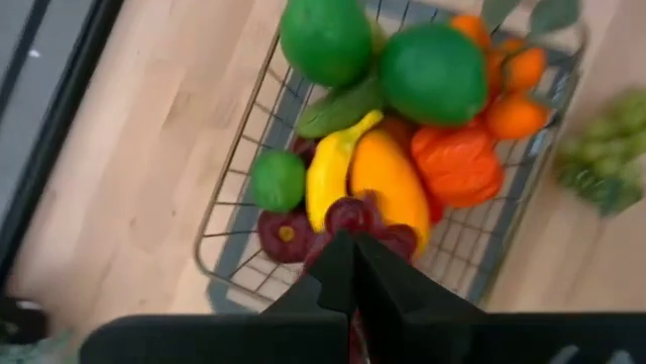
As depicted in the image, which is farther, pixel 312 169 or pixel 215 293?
pixel 215 293

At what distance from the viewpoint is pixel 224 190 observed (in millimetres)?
384

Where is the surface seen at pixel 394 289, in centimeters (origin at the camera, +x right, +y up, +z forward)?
(1.4, -2.1, 6.5)

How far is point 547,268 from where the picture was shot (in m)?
0.345

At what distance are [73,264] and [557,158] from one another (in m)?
0.577

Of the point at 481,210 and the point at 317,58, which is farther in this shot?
the point at 481,210

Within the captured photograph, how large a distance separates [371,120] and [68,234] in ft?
1.310

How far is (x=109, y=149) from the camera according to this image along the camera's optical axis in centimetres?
39.9

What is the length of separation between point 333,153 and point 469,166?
102 mm

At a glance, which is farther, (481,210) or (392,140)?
(481,210)

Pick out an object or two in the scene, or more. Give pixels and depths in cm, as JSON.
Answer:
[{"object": "yellow banana", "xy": [328, 173], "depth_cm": 25.6}]

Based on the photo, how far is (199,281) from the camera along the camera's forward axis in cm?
38.4

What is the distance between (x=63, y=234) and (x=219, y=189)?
211 mm

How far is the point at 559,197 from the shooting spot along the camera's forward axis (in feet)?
1.134

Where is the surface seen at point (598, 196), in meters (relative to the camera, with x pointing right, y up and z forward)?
(0.245, -0.010, 0.290)

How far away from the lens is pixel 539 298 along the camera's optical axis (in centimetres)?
34.5

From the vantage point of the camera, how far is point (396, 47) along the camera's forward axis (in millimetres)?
214

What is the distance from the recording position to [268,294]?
37.5 centimetres
